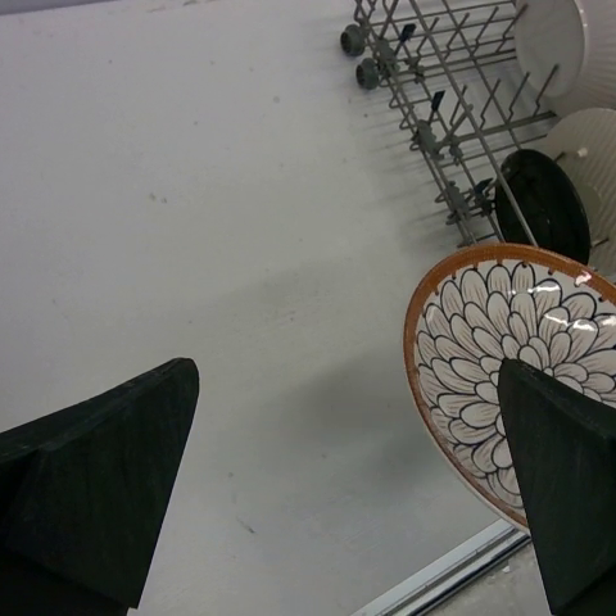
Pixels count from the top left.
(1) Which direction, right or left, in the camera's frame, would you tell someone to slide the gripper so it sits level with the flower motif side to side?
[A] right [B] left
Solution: A
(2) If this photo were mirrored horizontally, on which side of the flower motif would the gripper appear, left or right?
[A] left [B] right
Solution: B
